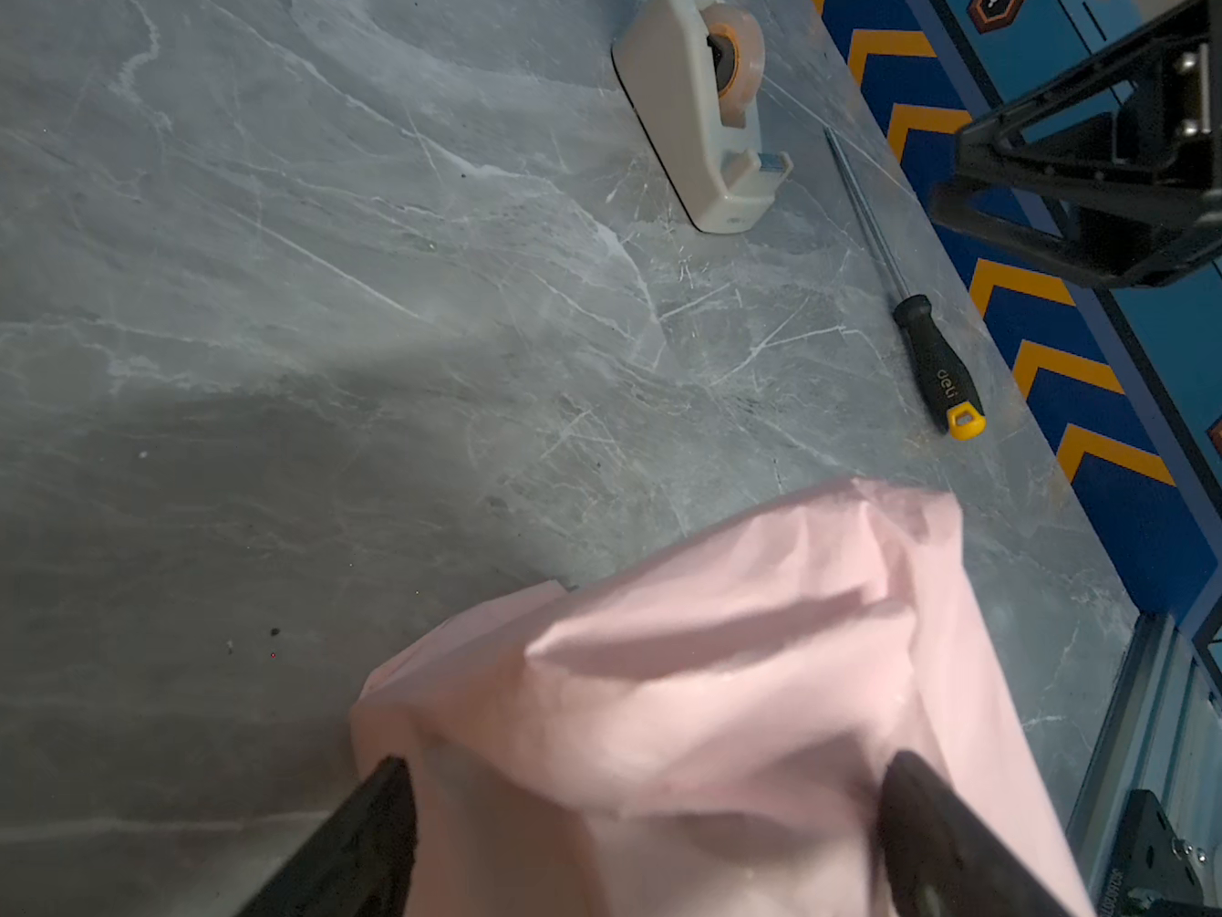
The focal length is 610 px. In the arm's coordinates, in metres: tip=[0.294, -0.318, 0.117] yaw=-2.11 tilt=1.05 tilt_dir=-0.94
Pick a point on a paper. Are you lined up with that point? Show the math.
Paper: pixel (697, 662)
Spot straight below the gripper: (644, 795)
Offset right in the image ≈ -0.007 m (as if seen from straight overhead; perspective puts the point's pixel right of the landing spot)
Offset up in the image ≈ 0.016 m
Image right, in the arm's axes = (cos(yaw), sin(yaw)) = (cos(-2.11), sin(-2.11)) = (-0.513, -0.858)
Image up, in the arm's axes = (-sin(yaw), cos(yaw)) = (0.858, -0.513)
Move = offset right × image right + offset up × image up = -0.007 × (-0.513, -0.858) + 0.016 × (0.858, -0.513) = (0.017, -0.002) m
Goal = tip + move = (0.294, -0.318) + (0.017, -0.002) = (0.311, -0.320) m
Distance to move = √(0.017² + (-0.002)²) = 0.017 m
Lined up (within 0.02 m)? 0.017 < 0.02, so yes
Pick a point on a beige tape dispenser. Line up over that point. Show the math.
Beige tape dispenser: pixel (697, 103)
Spot straight below the gripper: (644, 795)
Offset right in the image ≈ 0.082 m
Offset up in the image ≈ 0.291 m
Image right, in the arm's axes = (cos(yaw), sin(yaw)) = (cos(-2.11), sin(-2.11)) = (-0.513, -0.858)
Image up, in the arm's axes = (-sin(yaw), cos(yaw)) = (0.858, -0.513)
Move = offset right × image right + offset up × image up = 0.082 × (-0.513, -0.858) + 0.291 × (0.858, -0.513) = (0.208, -0.220) m
Goal = tip + move = (0.294, -0.318) + (0.208, -0.220) = (0.502, -0.538) m
Distance to move = √(0.208² + (-0.220)²) = 0.303 m
Lined up before the move (within 0.02 m)? 0.303 ≥ 0.02, so no
